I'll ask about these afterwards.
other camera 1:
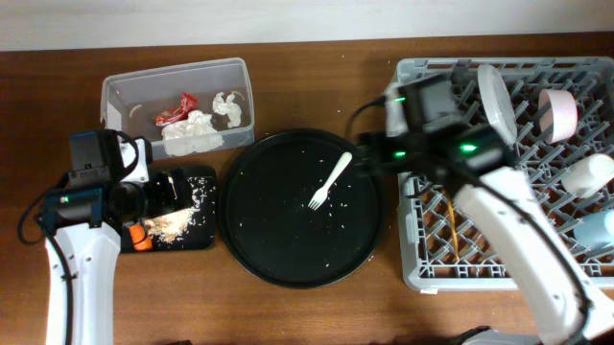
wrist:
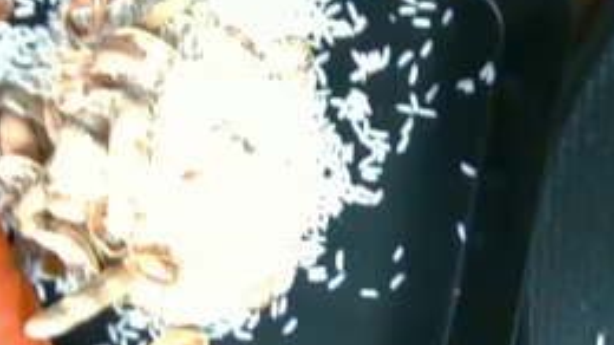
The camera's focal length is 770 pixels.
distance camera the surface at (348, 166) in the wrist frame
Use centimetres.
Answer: 26.2 centimetres
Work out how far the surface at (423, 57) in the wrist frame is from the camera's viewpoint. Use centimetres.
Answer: 26.3 centimetres
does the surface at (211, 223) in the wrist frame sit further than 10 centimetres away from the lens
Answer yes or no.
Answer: Yes
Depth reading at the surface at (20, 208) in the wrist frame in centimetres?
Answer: 23.9 centimetres
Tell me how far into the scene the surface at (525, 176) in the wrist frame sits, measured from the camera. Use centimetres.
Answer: 24.0 centimetres
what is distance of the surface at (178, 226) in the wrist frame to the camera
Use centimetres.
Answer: 24.4 centimetres
